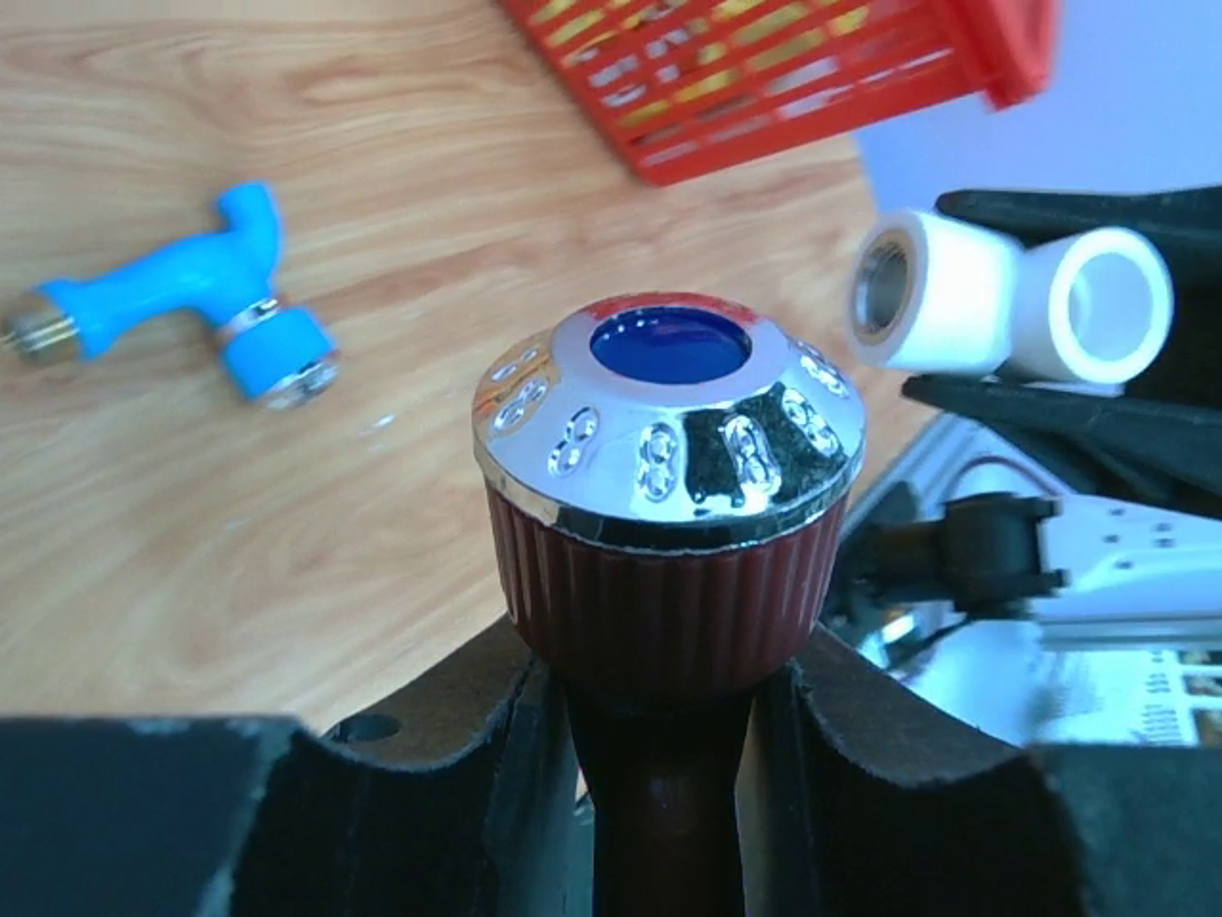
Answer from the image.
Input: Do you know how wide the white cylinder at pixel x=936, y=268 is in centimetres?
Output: about 3.9 centimetres
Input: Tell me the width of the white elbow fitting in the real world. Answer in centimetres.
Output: about 3.0 centimetres
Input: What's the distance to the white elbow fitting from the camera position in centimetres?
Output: about 18.0 centimetres
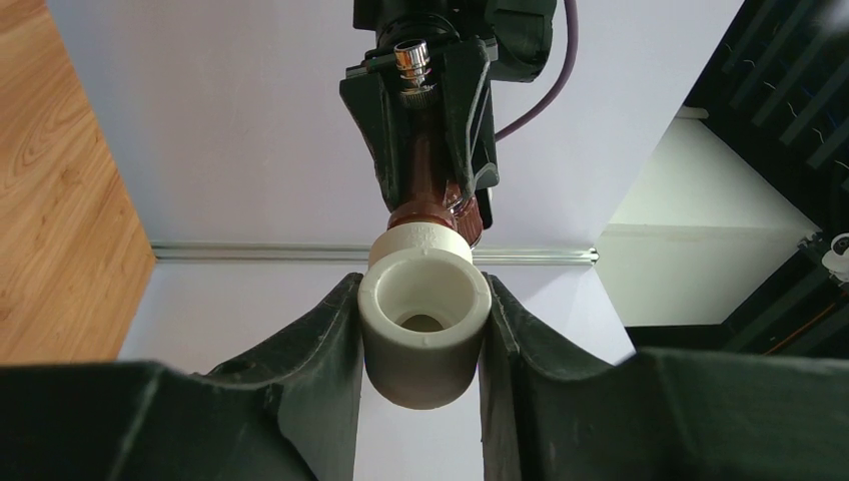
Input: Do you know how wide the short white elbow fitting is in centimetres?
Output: about 3.5 centimetres
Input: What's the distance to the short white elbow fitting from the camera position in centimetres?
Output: about 13.7 centimetres
